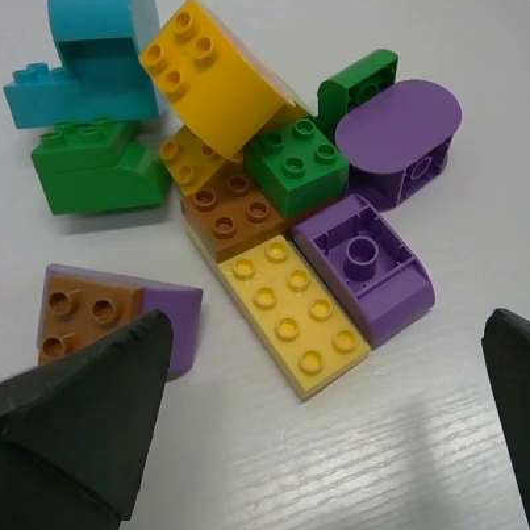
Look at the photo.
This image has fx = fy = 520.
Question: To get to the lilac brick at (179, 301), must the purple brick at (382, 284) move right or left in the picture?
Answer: left

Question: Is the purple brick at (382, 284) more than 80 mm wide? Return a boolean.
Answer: false

